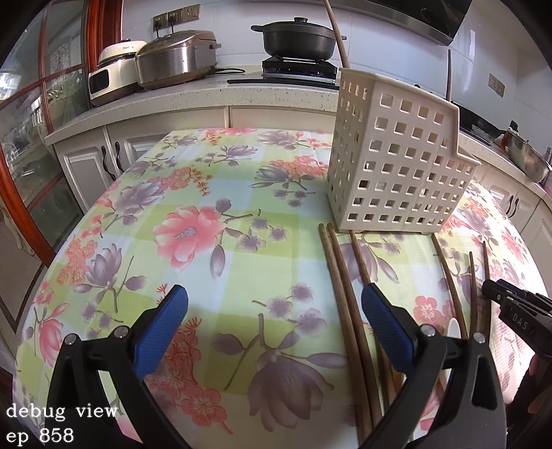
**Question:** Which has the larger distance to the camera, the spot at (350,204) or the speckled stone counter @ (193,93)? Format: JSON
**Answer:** {"result": "speckled stone counter @ (193,93)"}

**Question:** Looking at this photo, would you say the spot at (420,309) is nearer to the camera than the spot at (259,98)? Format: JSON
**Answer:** {"result": true}

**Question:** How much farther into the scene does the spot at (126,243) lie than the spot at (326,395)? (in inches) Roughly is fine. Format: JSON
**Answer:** {"result_in": 3}

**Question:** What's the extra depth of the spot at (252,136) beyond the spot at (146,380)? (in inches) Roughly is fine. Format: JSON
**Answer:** {"result_in": 11}

